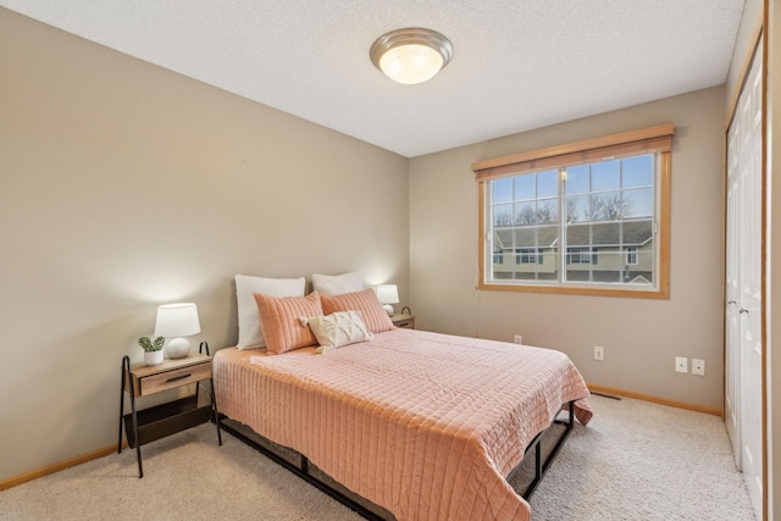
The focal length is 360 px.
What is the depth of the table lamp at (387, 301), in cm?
393.6
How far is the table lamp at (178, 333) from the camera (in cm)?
228.7
